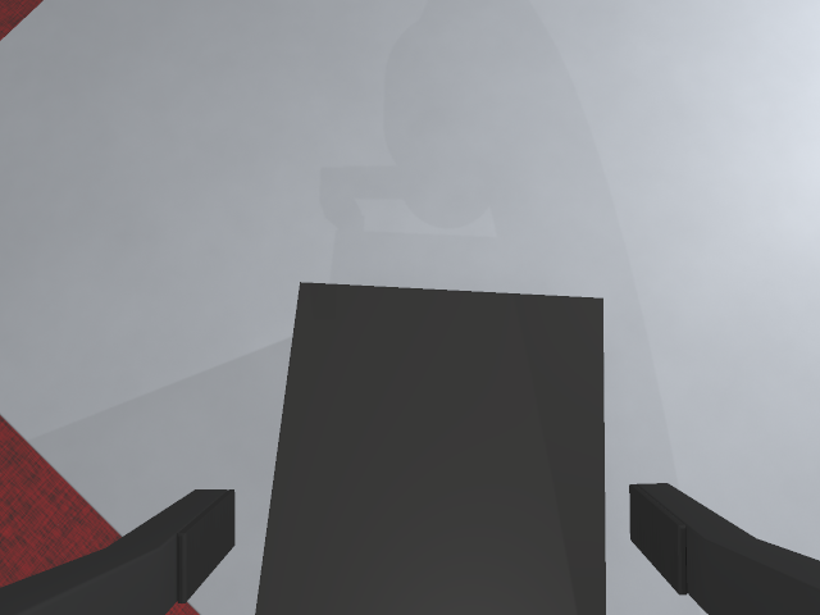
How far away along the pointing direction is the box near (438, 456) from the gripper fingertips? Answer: 10.4 cm.
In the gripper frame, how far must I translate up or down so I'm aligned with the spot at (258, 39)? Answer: Up by 27.1 cm.
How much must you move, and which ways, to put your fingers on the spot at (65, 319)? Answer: Left by 26.2 cm, then up by 4.5 cm, then forward by 22.5 cm.
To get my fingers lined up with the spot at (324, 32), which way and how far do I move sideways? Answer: Left by 8.6 cm.
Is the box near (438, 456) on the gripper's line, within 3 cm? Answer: Yes.
